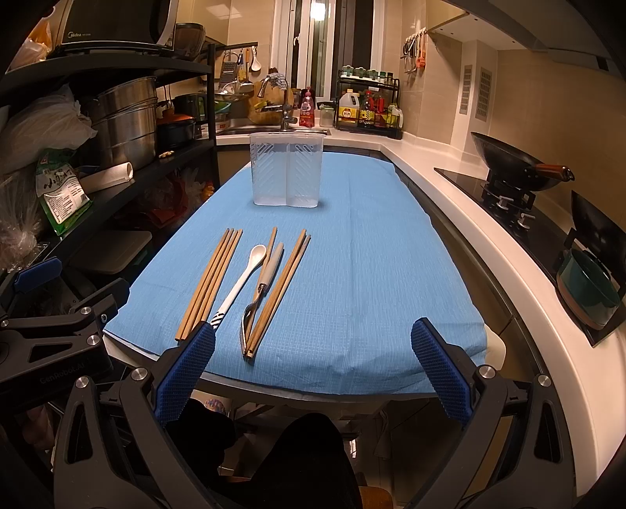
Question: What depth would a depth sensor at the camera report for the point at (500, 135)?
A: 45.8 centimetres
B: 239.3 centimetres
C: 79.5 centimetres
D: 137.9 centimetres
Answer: C

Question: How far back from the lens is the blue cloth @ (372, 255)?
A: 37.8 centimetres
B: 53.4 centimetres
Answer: A

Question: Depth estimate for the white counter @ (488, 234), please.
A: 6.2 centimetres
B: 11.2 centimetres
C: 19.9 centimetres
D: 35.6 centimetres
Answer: D

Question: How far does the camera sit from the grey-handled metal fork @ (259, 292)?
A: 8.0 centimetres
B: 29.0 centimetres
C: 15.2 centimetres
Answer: B

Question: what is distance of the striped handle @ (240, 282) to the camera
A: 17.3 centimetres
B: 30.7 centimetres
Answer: B

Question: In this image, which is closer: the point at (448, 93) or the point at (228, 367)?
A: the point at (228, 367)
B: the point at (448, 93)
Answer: A

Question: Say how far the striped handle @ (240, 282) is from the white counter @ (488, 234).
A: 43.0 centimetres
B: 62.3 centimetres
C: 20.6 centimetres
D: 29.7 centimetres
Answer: A

